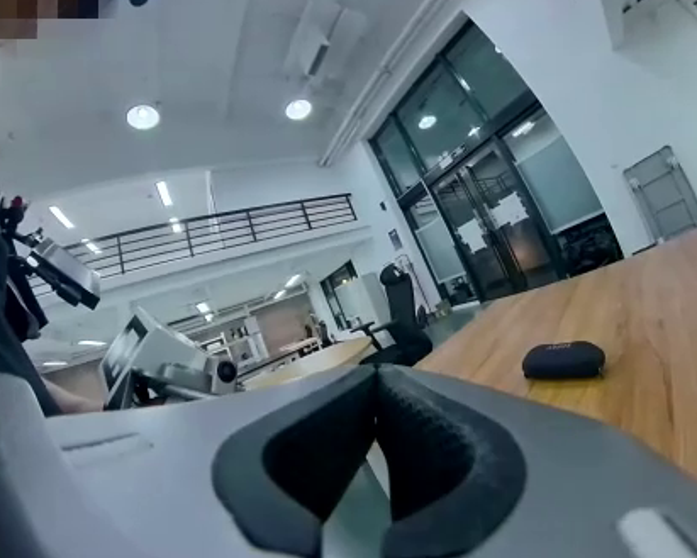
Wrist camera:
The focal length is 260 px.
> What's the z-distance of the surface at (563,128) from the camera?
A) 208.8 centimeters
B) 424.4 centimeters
A)
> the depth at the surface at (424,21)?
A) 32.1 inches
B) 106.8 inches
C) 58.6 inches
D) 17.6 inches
B)
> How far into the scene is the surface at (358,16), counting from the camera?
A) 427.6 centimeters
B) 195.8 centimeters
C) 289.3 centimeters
C)
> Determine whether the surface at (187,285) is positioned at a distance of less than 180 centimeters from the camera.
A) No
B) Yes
A)
